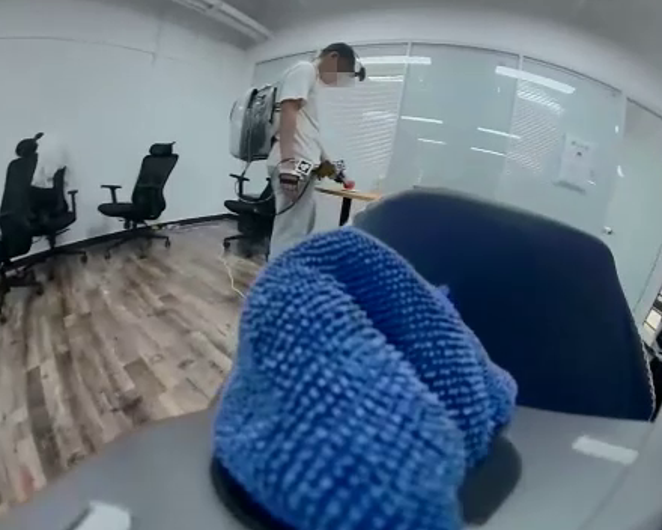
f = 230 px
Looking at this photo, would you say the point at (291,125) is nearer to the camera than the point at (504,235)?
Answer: Nope.
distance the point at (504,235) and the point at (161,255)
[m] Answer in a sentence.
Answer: It comes to 2.53 meters.
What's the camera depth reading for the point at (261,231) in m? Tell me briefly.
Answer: Roughly 2.68 meters from the viewpoint.
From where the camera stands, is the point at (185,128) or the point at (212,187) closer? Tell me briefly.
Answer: The point at (185,128), I think.
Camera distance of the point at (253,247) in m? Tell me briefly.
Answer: Estimated at 2.39 meters.
